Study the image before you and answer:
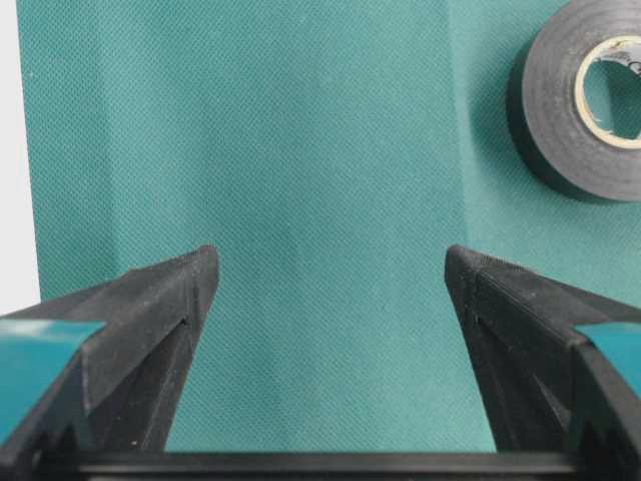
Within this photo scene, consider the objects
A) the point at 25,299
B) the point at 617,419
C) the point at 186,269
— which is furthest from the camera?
the point at 25,299

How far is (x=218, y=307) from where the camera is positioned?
0.214 metres

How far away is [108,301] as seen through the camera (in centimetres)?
12.0

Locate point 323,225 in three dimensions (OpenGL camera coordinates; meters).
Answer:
(0.004, 0.003, -0.217)

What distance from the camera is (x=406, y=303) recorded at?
0.217 meters

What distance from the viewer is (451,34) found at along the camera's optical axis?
22.0 centimetres

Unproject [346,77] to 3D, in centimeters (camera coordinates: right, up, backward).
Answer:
(1.2, 5.4, -21.9)

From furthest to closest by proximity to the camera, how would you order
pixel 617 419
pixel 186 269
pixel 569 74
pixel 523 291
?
pixel 569 74, pixel 186 269, pixel 523 291, pixel 617 419

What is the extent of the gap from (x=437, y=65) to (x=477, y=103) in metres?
0.019

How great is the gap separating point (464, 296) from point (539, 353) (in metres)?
0.047

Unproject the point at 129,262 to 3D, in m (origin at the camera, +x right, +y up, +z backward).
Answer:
(-0.060, -0.009, -0.213)

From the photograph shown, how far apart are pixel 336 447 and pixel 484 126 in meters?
0.120

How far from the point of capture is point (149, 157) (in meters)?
0.215

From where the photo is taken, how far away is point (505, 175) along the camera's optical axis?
21.9 centimetres

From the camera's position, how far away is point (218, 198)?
21.6 cm

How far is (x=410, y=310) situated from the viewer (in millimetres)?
217

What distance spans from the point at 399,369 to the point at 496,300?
0.331 ft

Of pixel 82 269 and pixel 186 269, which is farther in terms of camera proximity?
pixel 82 269

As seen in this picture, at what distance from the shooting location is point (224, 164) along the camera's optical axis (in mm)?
216

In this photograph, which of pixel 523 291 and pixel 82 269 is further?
pixel 82 269

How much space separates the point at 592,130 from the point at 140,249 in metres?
0.152

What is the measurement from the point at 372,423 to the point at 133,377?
0.338 feet

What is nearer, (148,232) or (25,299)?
(25,299)
